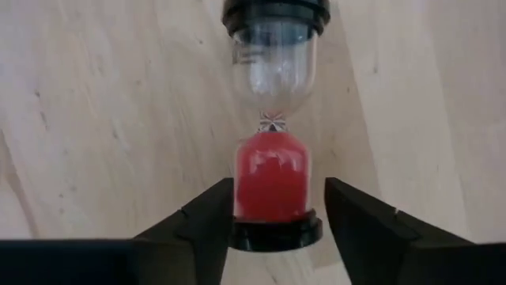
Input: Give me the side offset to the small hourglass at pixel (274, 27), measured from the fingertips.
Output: left by 0.003 metres
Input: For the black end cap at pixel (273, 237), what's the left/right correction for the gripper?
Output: left by 0.004 metres
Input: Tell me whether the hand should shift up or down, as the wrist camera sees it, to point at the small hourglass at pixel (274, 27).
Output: up
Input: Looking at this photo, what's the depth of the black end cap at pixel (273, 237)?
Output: 0.088 metres
